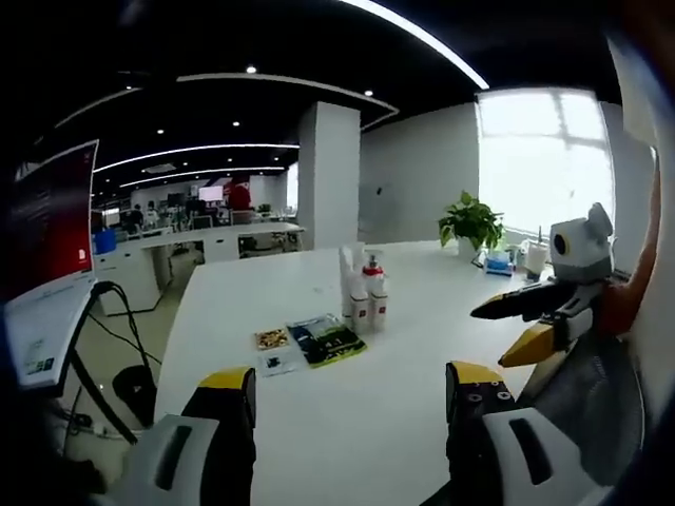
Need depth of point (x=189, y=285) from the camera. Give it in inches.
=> About 25.7 inches.
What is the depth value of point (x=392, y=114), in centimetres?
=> About 281.1 centimetres.
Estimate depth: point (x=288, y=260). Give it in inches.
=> About 40.1 inches.
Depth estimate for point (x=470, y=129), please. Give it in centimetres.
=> About 201.9 centimetres.
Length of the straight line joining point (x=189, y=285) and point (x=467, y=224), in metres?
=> About 1.294 metres.
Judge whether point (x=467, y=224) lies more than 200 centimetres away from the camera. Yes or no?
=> No.
